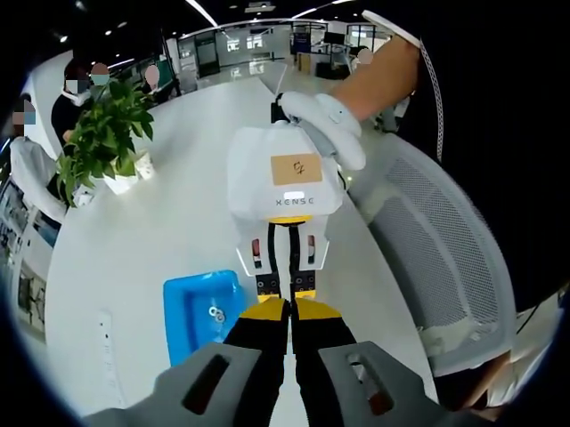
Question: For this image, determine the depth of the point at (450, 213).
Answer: 0.219 m or so.

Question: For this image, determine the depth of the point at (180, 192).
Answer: 0.413 m or so.

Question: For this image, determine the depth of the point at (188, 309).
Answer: 0.246 m or so.

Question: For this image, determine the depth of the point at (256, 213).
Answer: 0.098 m or so.

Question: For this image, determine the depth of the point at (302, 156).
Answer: 0.094 m or so.

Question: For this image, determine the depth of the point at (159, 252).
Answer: 0.312 m or so.

